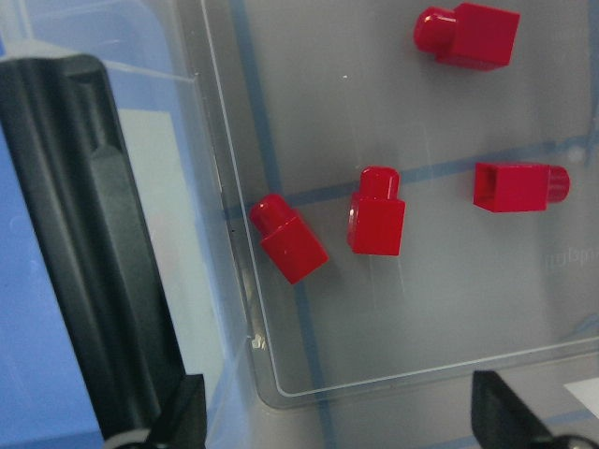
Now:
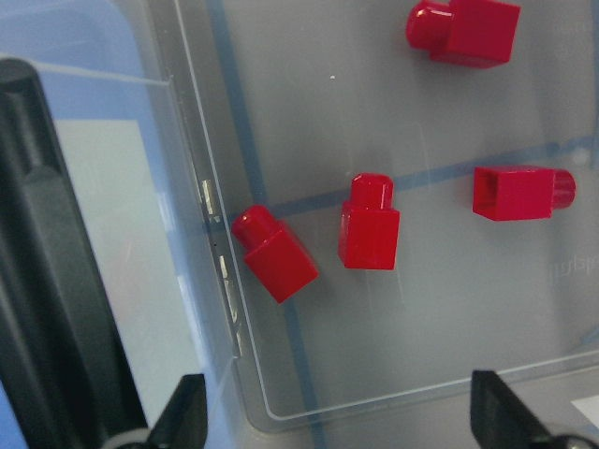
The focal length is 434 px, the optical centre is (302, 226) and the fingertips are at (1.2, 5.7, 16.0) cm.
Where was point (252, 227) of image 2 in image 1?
[268, 214]
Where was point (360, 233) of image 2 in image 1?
[368, 220]
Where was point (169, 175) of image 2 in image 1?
[195, 164]
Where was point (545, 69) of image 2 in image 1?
[543, 72]
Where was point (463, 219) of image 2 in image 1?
[464, 211]
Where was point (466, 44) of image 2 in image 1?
[469, 47]
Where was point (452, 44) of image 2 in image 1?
[456, 48]
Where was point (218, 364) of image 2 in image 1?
[234, 340]
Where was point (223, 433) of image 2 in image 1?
[237, 407]
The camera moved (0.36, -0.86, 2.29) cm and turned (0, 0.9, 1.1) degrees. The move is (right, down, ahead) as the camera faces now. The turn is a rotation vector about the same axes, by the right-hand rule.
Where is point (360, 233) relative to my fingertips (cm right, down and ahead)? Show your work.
Match in image 1: (368, 220)
Lens distortion: small
Corrected for the turn = (368, 220) rotated by (0, -0.9, -1.1) degrees = (361, 219)
Disparity in y = 219 - 233 = -14 px
Pixels from centre = 219 - 226 = -7 px
Depth = (focal length × move down - pixels from centre × move ahead) / disparity = (434 × (-0.86) - (-7) × 2.29) / (-14) = (-373.24 - (-16.03)) / (-14) = -357.21 / (-14) = 25.5 cm
Right of the camera = (x - centre x) × depth / focal length = (360 - 302) × 25.5 / 434 = 3.4 cm
Down from the camera = (y - centre y) × depth / focal length = (233 - 226) × 25.5 / 434 = 0.4 cm
From the fingertips = (right, down, depth) - fingertips = (3.4, 0.4, 25.5) - (1.2, 5.7, 16.0) = (2.2, -5.3, 9.5) cm
Would the fingertips close on that exact spot? no
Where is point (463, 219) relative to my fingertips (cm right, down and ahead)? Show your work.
Match in image 1: (464, 211)
Lens distortion: small
Corrected for the turn = (464, 211) rotated by (0, -0.9, -1.1) degrees = (456, 208)
Disparity in y = 208 - 219 = -11 px
Pixels from centre = 208 - 226 = -18 px
Depth = (focal length × move down - pixels from centre × move ahead) / disparity = (434 × (-0.86) - (-18) × 2.29) / (-11) = (-373.24 - (-41.22)) / (-11) = -332.02 / (-11) = 30.2 cm
Right of the camera = (x - centre x) × depth / focal length = (463 - 302) × 30.2 / 434 = 11.2 cm
Down from the camera = (y - centre y) × depth / focal length = (219 - 226) × 30.2 / 434 = -0.5 cm
From the fingertips = (right, down, depth) - fingertips = (11.2, -0.5, 30.2) - (1.2, 5.7, 16.0) = (10.0, -6.2, 14.2) cm
Would the fingertips close on that exact spot? no
